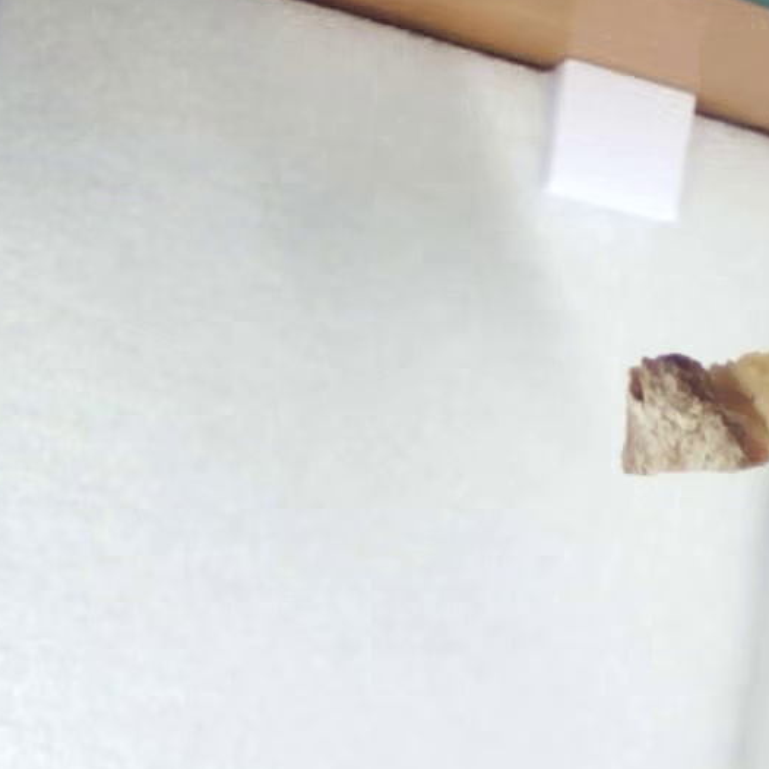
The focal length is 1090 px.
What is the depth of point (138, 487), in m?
0.482
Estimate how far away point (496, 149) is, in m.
0.535
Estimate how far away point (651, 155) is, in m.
0.555
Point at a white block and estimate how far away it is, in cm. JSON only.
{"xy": [623, 114], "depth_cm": 54.7}
